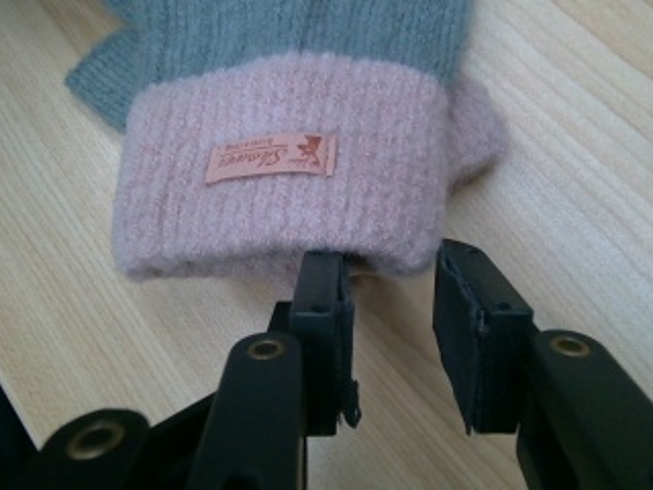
Prompt: Determine whether the spot at (x=488, y=266) is positioned farther from the camera than the spot at (x=74, y=223). True or false?
Response: false

Prompt: How far does the spot at (x=390, y=435) lie from the point of view of this shot?
Response: 0.124 m

Prompt: Work out how far the spot at (x=627, y=454) is from the camera's viewpoint.
Response: 0.046 m

